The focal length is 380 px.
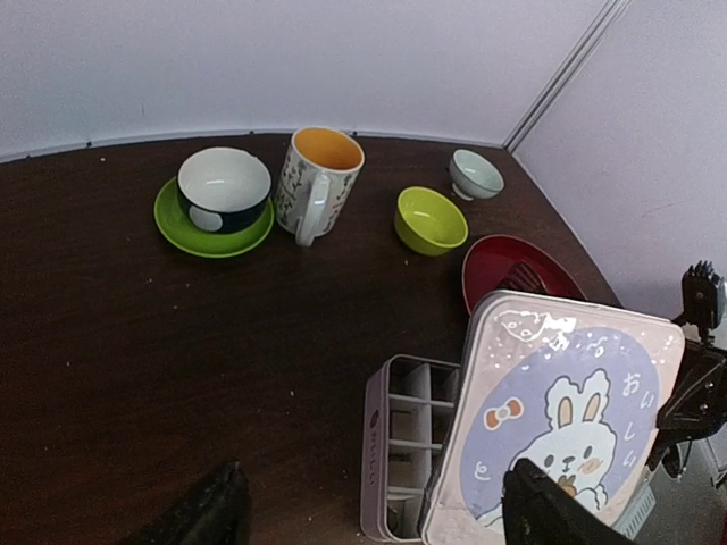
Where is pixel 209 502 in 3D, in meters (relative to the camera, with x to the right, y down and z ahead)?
(-0.036, 0.048, 0.070)

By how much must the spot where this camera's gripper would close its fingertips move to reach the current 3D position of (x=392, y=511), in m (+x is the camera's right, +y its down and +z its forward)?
(0.018, 0.169, 0.235)

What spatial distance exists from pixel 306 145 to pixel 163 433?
348 millimetres

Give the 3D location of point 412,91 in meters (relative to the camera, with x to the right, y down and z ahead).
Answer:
(0.077, -0.375, 0.677)

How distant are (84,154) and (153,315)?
0.29 metres

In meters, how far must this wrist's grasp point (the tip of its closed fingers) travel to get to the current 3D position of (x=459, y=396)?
0.12

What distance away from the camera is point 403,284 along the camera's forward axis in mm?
509

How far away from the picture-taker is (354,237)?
0.52 metres

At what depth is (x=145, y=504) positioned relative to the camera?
252mm

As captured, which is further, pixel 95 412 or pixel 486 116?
pixel 486 116

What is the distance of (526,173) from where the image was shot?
0.89 metres

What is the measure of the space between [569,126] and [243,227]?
82.6cm

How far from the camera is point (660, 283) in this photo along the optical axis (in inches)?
27.37

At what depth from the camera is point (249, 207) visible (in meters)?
0.40

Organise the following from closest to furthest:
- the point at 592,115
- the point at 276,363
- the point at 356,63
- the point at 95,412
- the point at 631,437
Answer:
1. the point at 631,437
2. the point at 95,412
3. the point at 276,363
4. the point at 356,63
5. the point at 592,115

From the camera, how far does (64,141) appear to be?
1.366ft

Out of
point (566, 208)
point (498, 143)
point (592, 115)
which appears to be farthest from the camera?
point (498, 143)

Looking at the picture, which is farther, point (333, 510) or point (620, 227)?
point (620, 227)

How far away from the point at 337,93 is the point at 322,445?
555mm

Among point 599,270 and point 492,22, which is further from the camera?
point 599,270

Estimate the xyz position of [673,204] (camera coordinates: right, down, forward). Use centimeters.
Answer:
(65.1, -17.1, 64.2)

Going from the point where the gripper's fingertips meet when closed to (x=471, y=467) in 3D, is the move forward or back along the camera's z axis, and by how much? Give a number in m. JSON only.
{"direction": "forward", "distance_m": 0.110}

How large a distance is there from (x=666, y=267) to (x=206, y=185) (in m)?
0.90

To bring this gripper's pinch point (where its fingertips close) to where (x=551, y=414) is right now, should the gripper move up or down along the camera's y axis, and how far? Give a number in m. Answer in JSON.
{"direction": "down", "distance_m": 0.026}

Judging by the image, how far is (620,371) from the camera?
0.675 feet

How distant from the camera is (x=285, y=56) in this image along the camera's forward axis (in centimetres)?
50.3

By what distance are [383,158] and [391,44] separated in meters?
0.21
